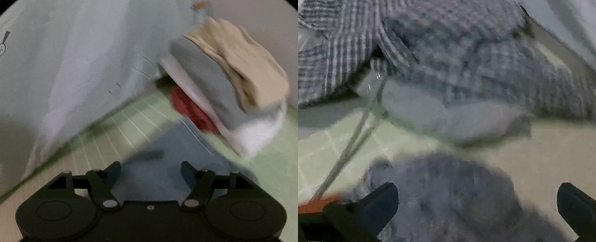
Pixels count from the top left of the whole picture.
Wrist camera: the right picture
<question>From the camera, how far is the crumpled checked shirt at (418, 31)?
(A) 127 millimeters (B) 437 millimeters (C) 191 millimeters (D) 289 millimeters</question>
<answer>D</answer>
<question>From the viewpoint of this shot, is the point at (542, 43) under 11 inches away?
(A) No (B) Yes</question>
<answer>A</answer>
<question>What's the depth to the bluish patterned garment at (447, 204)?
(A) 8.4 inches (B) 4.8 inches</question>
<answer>A</answer>
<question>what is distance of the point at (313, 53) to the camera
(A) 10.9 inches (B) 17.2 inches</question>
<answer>A</answer>
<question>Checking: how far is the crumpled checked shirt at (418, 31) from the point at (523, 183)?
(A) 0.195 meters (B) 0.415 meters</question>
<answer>A</answer>
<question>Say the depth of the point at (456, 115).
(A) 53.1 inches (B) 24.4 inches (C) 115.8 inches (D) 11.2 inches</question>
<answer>D</answer>
